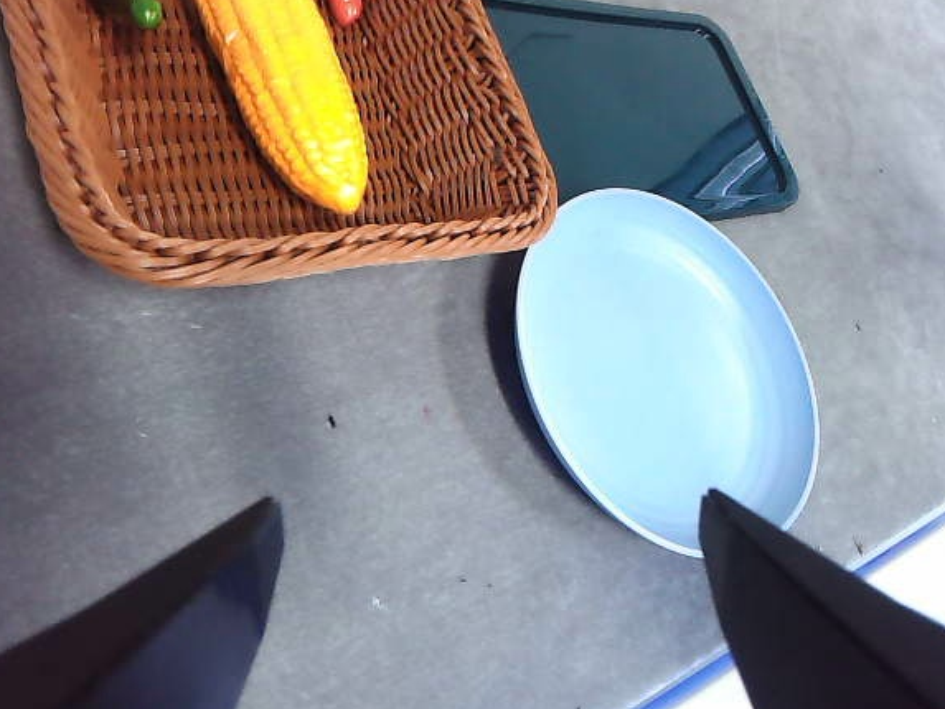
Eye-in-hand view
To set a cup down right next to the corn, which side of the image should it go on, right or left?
Left.
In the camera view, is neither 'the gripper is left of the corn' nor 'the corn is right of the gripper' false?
No.
